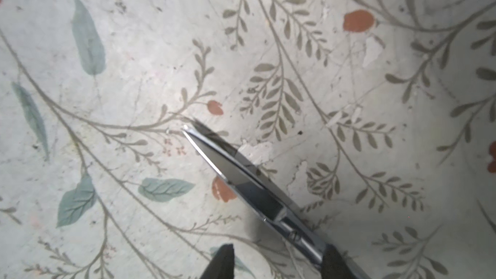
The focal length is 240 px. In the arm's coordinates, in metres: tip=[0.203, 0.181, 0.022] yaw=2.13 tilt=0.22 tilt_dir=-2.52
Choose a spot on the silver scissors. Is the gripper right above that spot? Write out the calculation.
Silver scissors: at (267, 201)
Where the gripper would land: (276, 232)
Offset right in the picture: about -0.003 m
Offset up in the picture: about 0.015 m
Picture right, in the arm's axes = (cos(yaw), sin(yaw)) = (cos(2.13), sin(2.13)) = (-0.531, 0.848)
Picture up, in the arm's axes = (-sin(yaw), cos(yaw)) = (-0.848, -0.531)
Move = offset right * picture right + offset up * picture up = -0.003 * (-0.531, 0.848) + 0.015 * (-0.848, -0.531) = (-0.011, -0.011) m
Goal = tip + move = (0.203, 0.181) + (-0.011, -0.011) = (0.192, 0.170) m
Length of the move = sqrt((-0.011)^2 + (-0.011)^2) = 0.016 m
Lined up (within 0.02 m)? 0.016 < 0.02, so yes
